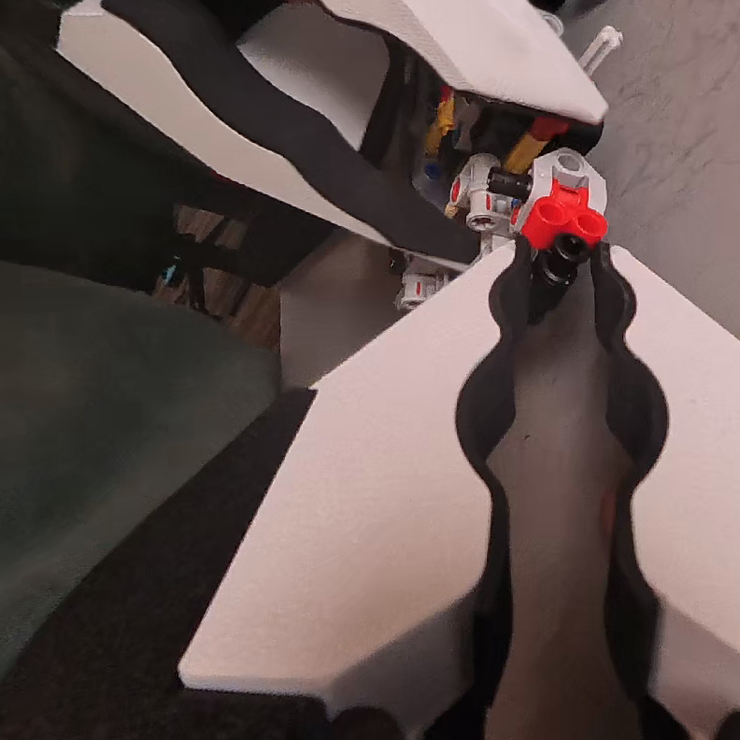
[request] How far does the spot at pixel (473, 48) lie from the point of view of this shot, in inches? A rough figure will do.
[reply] 5 inches
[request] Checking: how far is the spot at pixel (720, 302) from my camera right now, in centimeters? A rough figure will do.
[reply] 15 centimeters
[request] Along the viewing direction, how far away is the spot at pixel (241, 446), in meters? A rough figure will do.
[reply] 0.09 meters
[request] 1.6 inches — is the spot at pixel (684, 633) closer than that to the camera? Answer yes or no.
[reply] No
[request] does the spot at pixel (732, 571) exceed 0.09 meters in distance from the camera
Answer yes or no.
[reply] No
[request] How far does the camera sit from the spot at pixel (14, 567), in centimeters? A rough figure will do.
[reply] 27 centimeters
